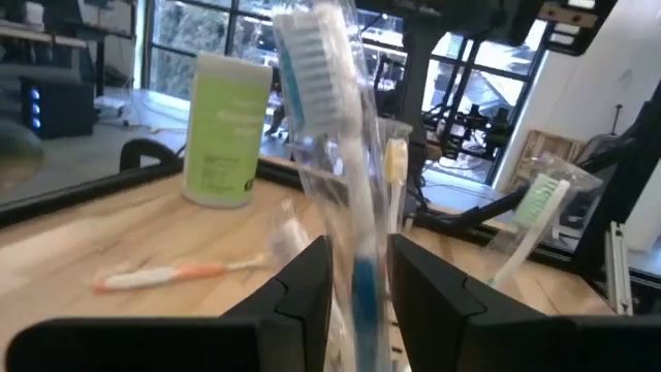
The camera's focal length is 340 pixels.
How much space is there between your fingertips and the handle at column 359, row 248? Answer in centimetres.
The handle at column 359, row 248 is located 1.0 cm from the end effector's fingertips.

